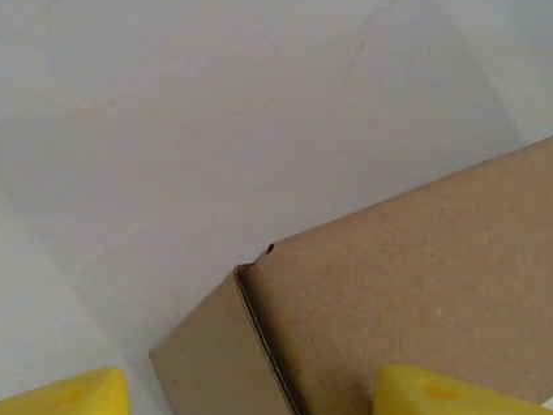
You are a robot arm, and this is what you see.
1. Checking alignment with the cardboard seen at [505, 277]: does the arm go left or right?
right
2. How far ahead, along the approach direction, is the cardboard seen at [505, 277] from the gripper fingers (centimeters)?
3.3
